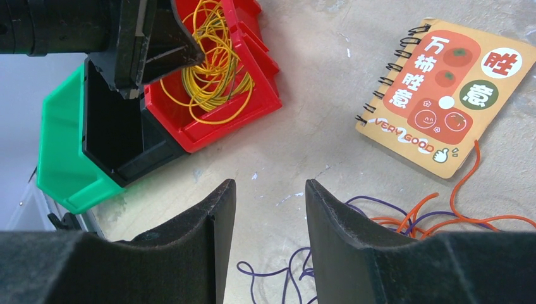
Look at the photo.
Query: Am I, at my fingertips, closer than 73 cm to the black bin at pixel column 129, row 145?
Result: Yes
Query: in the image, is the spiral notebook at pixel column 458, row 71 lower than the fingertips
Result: No
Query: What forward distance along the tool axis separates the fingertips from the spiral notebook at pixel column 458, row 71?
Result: 9.0 cm
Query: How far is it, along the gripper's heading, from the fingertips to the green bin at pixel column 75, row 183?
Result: 14.2 cm
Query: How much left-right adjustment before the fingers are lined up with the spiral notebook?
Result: Right by 13.6 cm
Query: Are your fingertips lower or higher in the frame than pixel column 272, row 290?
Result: Higher
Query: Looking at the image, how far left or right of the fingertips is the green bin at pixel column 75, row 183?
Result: Left by 29.5 cm
